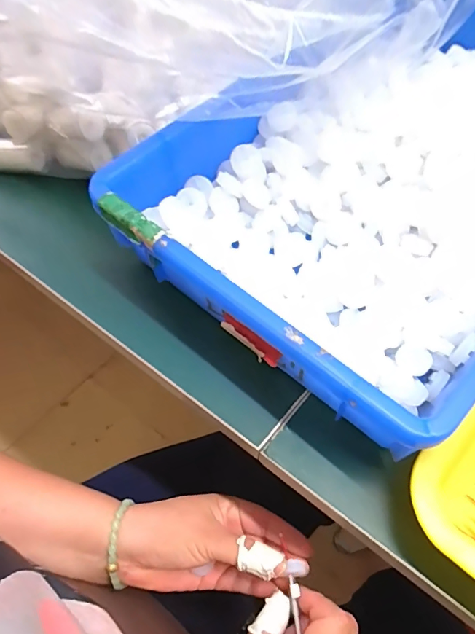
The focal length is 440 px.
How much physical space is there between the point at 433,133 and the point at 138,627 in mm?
414

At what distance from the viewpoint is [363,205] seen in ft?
1.03

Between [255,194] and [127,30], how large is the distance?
0.11m

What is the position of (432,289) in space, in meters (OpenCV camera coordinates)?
(0.124, -0.013, 0.274)

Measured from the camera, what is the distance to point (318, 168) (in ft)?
1.08

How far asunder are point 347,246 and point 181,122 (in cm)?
13.1

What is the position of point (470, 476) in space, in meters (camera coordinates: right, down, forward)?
(0.138, 0.095, 0.231)

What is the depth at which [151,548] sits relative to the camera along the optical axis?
0.28 meters

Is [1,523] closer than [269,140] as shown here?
Yes

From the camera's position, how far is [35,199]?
36.8cm

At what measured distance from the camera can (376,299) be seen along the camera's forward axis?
10.96 inches

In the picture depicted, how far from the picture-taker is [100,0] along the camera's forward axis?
10.73 inches

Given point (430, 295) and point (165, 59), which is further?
point (165, 59)

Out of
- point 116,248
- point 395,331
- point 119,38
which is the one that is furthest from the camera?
point 116,248

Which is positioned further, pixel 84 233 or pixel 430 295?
pixel 84 233

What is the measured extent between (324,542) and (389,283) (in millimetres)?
746

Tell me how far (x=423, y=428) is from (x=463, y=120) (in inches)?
9.50

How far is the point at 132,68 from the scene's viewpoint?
1.042 ft

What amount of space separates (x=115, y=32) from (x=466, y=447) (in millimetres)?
316

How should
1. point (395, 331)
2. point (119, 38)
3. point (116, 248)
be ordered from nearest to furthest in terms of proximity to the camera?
1. point (395, 331)
2. point (119, 38)
3. point (116, 248)

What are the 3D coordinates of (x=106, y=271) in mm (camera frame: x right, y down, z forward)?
(-90, -26, 332)

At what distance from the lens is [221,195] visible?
324mm

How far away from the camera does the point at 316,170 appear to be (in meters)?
0.33
